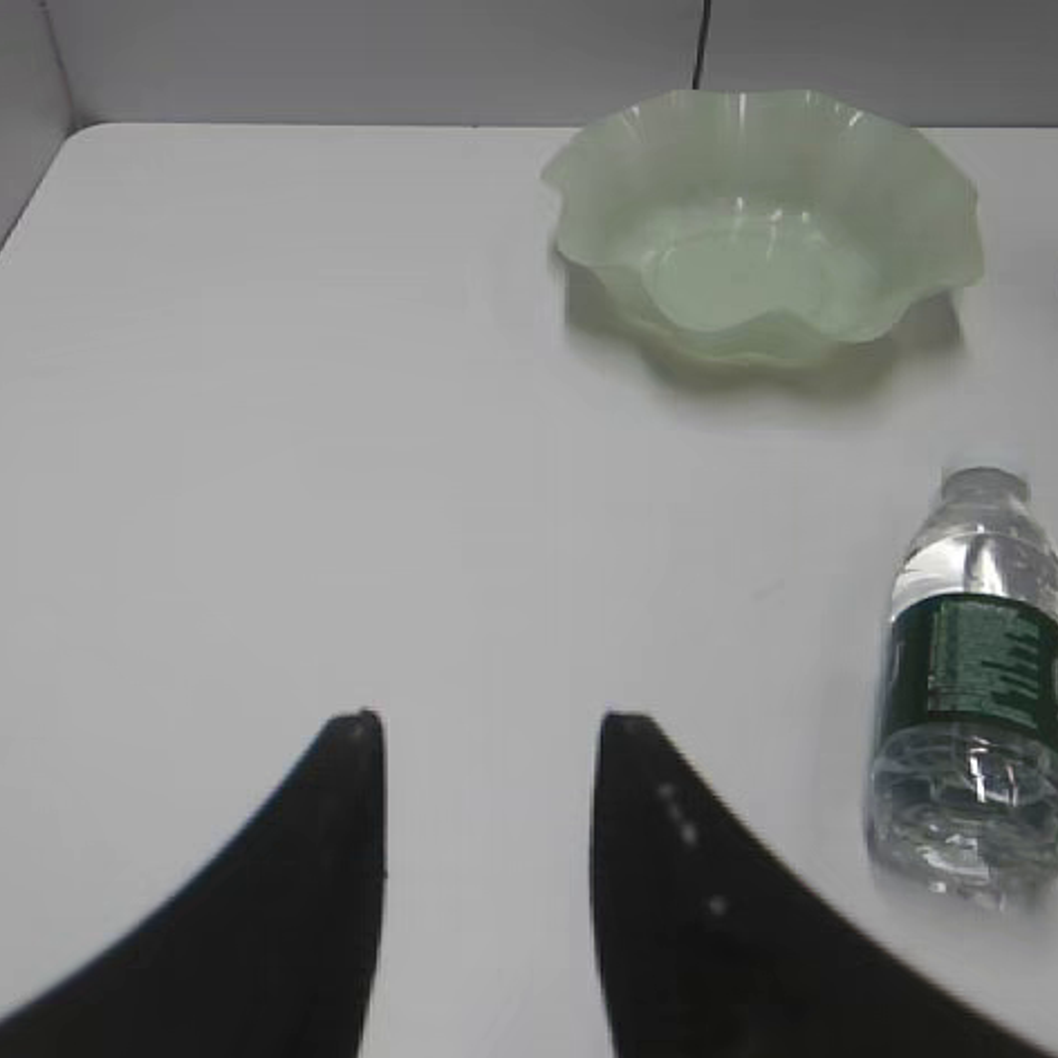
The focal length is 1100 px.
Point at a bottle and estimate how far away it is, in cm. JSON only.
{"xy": [982, 687], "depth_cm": 34.9}
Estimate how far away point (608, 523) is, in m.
0.47
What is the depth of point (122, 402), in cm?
53.4
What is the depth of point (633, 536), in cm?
46.8
